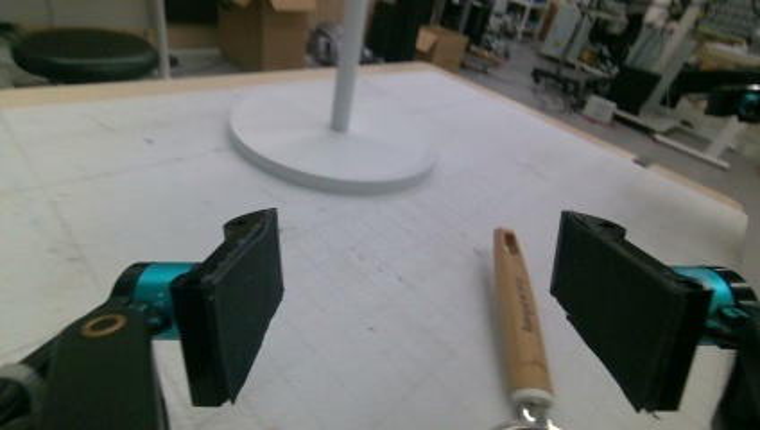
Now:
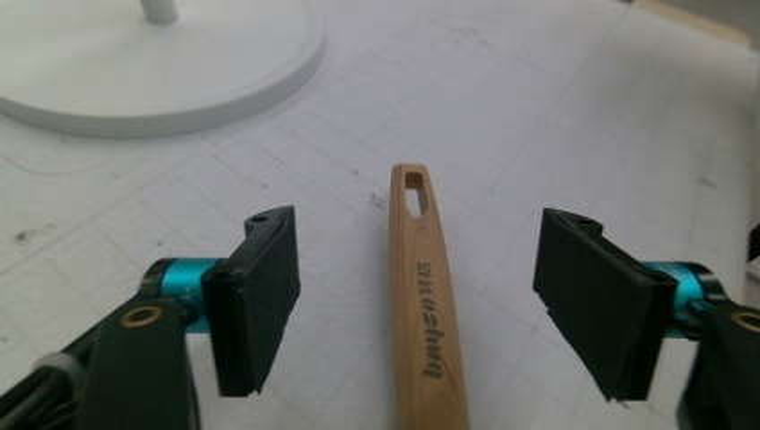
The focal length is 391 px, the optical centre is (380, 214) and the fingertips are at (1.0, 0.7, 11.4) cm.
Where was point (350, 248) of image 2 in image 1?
[464, 273]
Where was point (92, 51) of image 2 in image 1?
[301, 140]
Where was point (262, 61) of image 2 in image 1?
[402, 162]
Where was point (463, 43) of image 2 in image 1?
[526, 173]
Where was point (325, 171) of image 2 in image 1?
[444, 230]
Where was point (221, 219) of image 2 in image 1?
[385, 243]
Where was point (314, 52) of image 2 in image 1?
[432, 163]
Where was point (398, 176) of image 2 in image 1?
[499, 234]
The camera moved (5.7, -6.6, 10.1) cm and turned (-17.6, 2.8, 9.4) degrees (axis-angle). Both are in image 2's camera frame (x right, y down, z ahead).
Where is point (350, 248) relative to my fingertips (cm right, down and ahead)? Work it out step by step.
Same point in image 1: (464, 273)
Lens distortion: small
Without the rotation = (464, 273) rotated by (17.6, -2.8, -9.4) degrees = (443, 139)
Shift in y = 139 − 248 = -109 px
Pixels from centre = 139 − 214 = -75 px
Depth = (focal length × move down − pixels from centre × move ahead) / shift = (391 × (-6.6) − (-75) × 10.1) / (-109) = (-2580.6 − (-757.5)) / (-109) = -1823.1 / (-109) = 16.7 cm
Right of the camera = (x − centre x) × depth / focal length = (350 − 380) × 16.7 / 391 = -1.3 cm
Down from the camera = (y − centre y) × depth / focal length = (248 − 214) × 16.7 / 391 = 1.5 cm
From the fingertips = (right, down, depth) − fingertips = (-1.3, 1.5, 16.7) − (1.0, 0.7, 11.4) = (-2.3, 0.8, 5.3) cm
Between the fingers? no
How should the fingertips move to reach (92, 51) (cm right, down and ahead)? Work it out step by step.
Same point in image 1: (301, 140)
Lens distortion: small
Without the rotation = (301, 140) rotated by (17.6, -2.8, -9.4) degrees = (248, 20)
Shift in x = 248 − 92 = 156 px
Pixels from centre = 248 − 380 = -132 px
Depth = (focal length × move right − pixels from centre × move ahead) / shift = (391 × 5.7 − (-132) × 10.1) / 156 = (2228.7 − (-1333.2)) / 156 = 3561.9 / 156 = 22.8 cm
Right of the camera ≈ -17.0 cm
Down from the camera ≈ -9.7 cm
From the fingertips = (right, down, depth) − fingertips = (-17.0, -9.7, 22.8) − (1.0, 0.7, 11.4) = (-18.0, -10.4, 11.4) cm
Between the fingers? no
